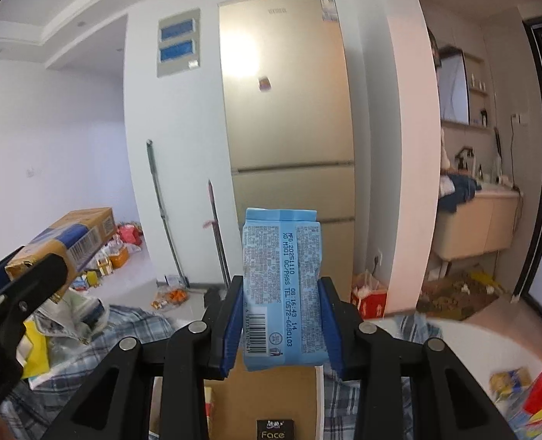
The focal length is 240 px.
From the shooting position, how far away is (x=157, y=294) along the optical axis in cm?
172.3

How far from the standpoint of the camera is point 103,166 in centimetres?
252.7

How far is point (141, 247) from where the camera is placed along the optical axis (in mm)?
2718

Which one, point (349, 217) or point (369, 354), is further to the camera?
point (349, 217)

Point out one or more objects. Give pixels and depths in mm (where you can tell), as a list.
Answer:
- tall gold refrigerator (287,130): 906 mm
- light blue tissue pack (281,285): 106 mm
- open cardboard box (268,407): 262 mm
- blue-and-white plaid cloth (341,425)

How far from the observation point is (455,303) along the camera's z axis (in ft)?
4.015

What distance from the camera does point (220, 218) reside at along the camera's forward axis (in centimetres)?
160.6

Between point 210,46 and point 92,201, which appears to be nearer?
point 210,46

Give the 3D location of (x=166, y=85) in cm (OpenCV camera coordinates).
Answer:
(-72.3, -91.7, 132.4)

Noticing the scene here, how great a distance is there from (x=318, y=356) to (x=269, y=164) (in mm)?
912

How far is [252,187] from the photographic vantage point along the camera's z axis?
999mm

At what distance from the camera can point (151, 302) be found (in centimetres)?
165.7

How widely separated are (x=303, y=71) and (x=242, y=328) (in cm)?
98.0

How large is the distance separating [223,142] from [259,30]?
777mm

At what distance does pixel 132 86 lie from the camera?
1326 millimetres

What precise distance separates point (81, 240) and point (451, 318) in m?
1.748

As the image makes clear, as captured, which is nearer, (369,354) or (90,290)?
(369,354)

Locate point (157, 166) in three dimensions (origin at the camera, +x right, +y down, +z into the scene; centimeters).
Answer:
(-80.3, -38.2, 152.0)
